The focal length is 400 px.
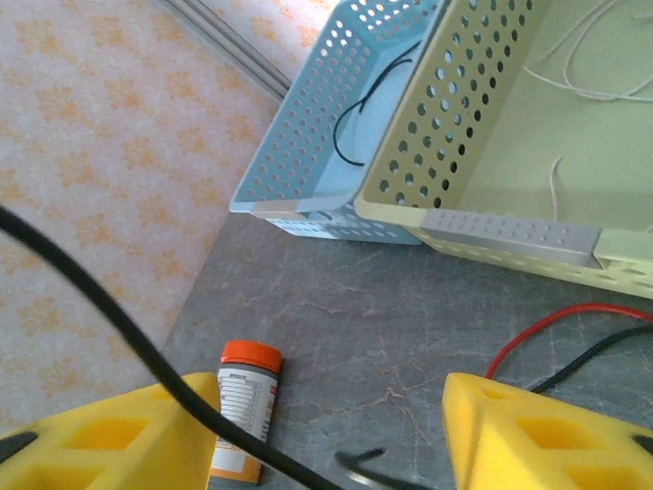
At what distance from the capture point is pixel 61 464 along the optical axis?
0.057 meters

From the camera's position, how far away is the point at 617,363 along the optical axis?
0.596 ft

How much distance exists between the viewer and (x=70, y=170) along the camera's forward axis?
0.589 meters

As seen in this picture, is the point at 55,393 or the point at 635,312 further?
the point at 55,393

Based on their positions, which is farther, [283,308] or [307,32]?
[307,32]

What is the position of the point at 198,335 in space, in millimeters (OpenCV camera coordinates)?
(-175, 124, 526)

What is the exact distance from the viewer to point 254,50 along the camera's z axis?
2.395 feet

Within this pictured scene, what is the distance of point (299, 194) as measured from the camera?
1.492ft

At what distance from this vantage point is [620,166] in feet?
0.715

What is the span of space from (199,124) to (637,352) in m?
0.694

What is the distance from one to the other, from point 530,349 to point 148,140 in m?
0.642

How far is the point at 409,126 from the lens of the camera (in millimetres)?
266

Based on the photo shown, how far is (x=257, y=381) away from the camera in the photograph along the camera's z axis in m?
0.325

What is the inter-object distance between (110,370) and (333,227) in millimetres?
499

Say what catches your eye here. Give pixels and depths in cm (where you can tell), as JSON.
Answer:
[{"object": "red cable", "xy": [541, 325]}, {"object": "short black cable", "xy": [357, 112]}, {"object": "blue basket", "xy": [296, 143], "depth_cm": 45.1}, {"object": "green basket", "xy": [459, 133], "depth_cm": 28.6}, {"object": "whitish cable", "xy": [566, 67]}]

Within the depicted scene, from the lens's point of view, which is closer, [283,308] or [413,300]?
[413,300]

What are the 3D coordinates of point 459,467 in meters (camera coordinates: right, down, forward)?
(0.027, 0.047, 0.083)

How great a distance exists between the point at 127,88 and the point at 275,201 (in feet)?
1.529
